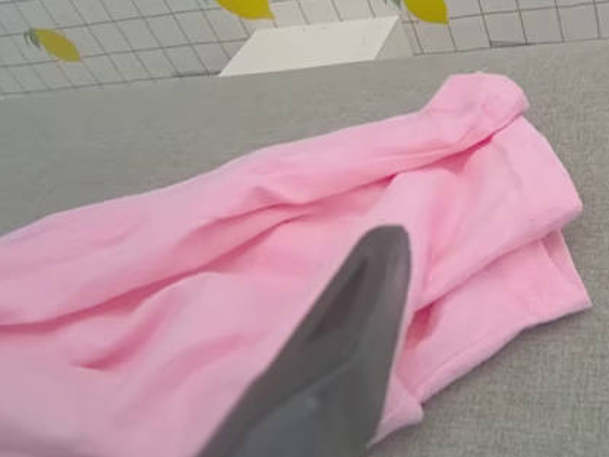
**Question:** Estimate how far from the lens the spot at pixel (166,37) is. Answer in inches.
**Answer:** 44 in

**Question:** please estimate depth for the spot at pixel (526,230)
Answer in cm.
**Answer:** 23 cm

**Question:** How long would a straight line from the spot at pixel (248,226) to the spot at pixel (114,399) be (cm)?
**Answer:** 8 cm

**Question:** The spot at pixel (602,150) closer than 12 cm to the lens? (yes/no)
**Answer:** no

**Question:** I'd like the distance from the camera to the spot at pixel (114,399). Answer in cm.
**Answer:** 24 cm

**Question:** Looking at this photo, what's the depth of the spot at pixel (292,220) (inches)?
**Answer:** 11 in

